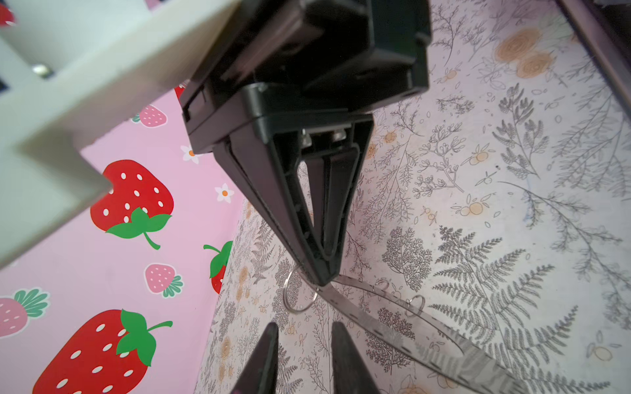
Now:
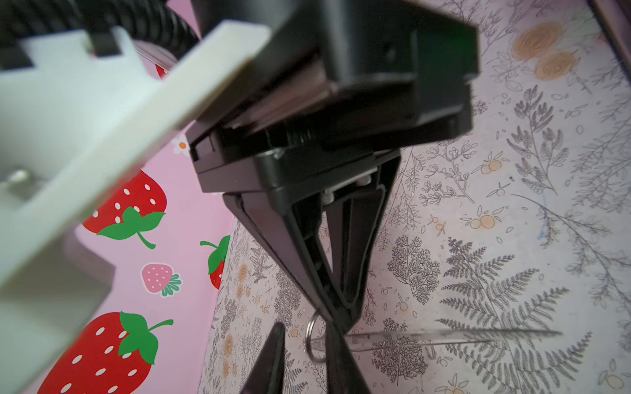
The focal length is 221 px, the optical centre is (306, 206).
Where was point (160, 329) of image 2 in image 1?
[159, 330]
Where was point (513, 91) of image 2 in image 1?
[497, 90]
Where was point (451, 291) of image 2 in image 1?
[442, 277]
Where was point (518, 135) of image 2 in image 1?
[502, 128]
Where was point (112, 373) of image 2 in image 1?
[108, 372]
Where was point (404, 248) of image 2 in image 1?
[398, 239]
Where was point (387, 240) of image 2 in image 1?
[382, 233]
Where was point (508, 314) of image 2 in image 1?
[498, 294]
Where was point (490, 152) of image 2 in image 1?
[477, 145]
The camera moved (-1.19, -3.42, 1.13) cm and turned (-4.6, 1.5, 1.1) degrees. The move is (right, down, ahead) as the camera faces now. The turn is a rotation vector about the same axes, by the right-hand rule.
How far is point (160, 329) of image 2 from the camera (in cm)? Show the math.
Same point in image 1: (159, 330)
Lens distortion: small, but non-square pixels can throw off triangulation
Depth by eye: about 53.3 cm
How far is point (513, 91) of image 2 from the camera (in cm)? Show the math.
Same point in image 1: (497, 90)
Lens distortion: small, but non-square pixels can throw off triangulation
Depth by eye: about 23.9 cm
